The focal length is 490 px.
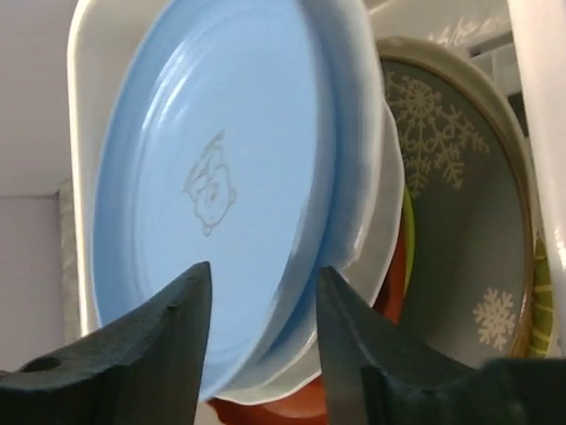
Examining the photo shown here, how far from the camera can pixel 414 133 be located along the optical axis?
25.0cm

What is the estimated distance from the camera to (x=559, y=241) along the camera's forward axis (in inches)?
4.30

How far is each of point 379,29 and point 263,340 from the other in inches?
9.03

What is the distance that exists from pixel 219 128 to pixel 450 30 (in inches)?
5.90

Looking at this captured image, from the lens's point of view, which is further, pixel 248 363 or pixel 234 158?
pixel 234 158

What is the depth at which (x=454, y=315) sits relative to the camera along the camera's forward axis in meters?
0.224

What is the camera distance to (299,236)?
0.160 meters

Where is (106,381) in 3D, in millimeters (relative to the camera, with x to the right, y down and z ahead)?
(-23, 22, 64)

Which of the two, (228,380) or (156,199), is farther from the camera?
(156,199)

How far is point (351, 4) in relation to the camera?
16.3 centimetres

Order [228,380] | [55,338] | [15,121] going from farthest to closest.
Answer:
1. [55,338]
2. [15,121]
3. [228,380]

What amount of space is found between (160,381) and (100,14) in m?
0.278

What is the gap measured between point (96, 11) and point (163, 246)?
0.157 metres

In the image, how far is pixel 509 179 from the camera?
204 mm

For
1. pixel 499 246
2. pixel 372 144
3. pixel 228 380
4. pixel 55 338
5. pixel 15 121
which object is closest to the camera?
pixel 372 144

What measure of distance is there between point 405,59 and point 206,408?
0.256 m

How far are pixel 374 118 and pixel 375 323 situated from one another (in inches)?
3.14

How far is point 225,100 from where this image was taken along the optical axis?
0.228 meters

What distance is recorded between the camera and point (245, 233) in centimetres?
20.6

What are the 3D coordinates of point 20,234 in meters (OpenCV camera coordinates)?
(-0.420, 0.035, 0.778)

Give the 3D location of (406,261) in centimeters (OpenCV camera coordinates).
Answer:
(5.7, 2.3, 22.5)

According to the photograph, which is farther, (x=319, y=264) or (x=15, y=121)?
(x=15, y=121)

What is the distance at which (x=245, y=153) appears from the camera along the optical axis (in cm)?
21.3
